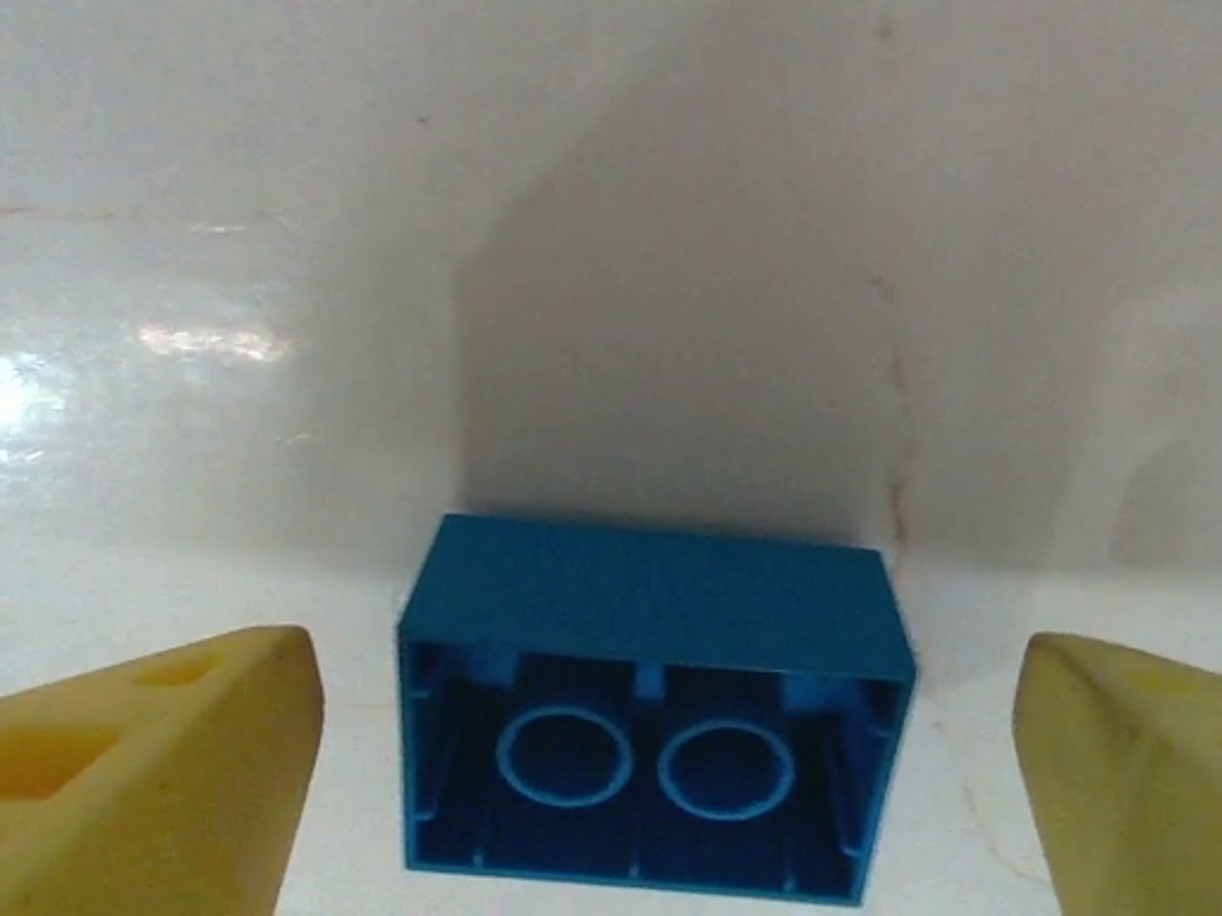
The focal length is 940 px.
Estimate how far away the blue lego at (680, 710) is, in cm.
8.6
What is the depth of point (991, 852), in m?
0.125
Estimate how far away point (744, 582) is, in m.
0.095
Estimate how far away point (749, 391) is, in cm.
10.0
